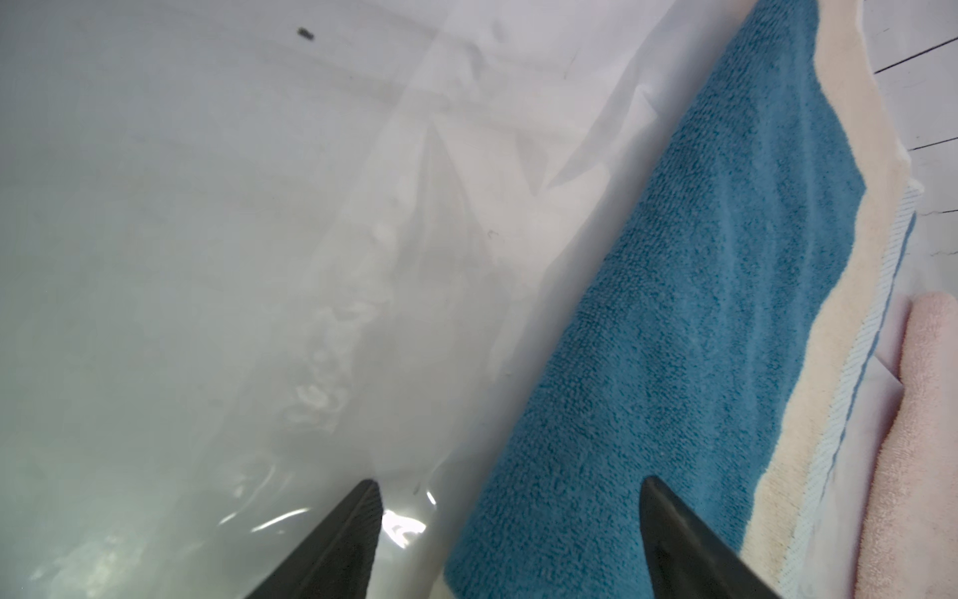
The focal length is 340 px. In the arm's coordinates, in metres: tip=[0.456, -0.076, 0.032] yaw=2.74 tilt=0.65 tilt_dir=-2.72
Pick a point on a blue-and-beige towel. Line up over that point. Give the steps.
Blue-and-beige towel: at (703, 371)
Spot straight below the gripper: (469, 466)
Gap right in the image: about 0.096 m
Gap up in the image: about 0.023 m
Image right, in the arm's axes = (cos(yaw), sin(yaw)) = (cos(2.74), sin(2.74)) = (-0.920, 0.391)
Image up, in the arm's axes = (-sin(yaw), cos(yaw)) = (-0.391, -0.920)
Move = gap right * image right + gap up * image up = 0.096 * (-0.920, 0.391) + 0.023 * (-0.391, -0.920) = (-0.097, 0.016) m
Goal = tip + move = (0.456, -0.076) + (-0.097, 0.016) = (0.359, -0.060) m
Length of the move = sqrt((-0.097)^2 + 0.016^2) = 0.098 m
Lined up to begin with (within 0.02 m)? 0.098 >= 0.02, so no
